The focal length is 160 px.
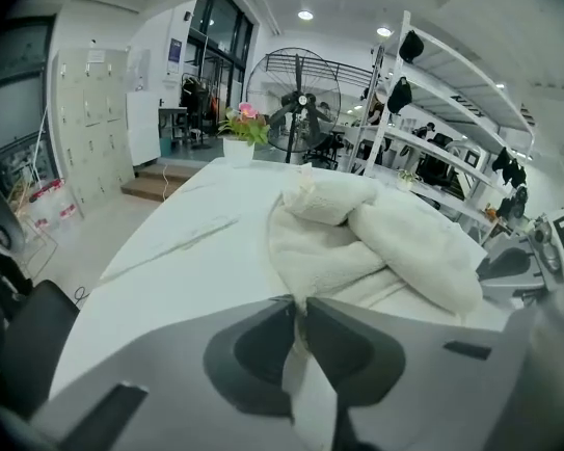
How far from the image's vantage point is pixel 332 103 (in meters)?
1.032

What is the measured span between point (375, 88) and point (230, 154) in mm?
1717

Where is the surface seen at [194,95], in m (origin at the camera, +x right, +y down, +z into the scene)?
(-1.799, -2.559, 2.383)

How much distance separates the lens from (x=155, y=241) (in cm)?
14.9

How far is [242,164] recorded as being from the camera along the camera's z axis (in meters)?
0.382

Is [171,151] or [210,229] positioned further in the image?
[171,151]

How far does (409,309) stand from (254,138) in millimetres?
425

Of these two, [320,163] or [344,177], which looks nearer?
[344,177]

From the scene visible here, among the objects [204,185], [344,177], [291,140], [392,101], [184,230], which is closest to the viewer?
[184,230]

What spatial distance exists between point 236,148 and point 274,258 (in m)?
0.311

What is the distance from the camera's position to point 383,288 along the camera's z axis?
0.401ft

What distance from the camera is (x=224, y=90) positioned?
151.89 inches

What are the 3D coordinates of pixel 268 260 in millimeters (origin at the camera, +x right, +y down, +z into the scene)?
(-14, 35, 154)

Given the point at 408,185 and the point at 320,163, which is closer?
the point at 408,185

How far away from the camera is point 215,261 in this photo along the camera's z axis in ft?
0.473

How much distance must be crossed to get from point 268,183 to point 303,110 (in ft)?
3.524

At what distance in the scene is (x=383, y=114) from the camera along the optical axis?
82.3 cm

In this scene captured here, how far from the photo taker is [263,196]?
26.7cm

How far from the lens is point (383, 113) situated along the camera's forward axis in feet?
2.689

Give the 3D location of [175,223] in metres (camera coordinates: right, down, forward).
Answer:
(-0.133, -0.001, 0.178)

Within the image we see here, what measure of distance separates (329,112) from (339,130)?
125.6 cm

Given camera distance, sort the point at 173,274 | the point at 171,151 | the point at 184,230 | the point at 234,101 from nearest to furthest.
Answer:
the point at 173,274
the point at 184,230
the point at 171,151
the point at 234,101

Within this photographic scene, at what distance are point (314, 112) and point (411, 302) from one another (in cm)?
133.2
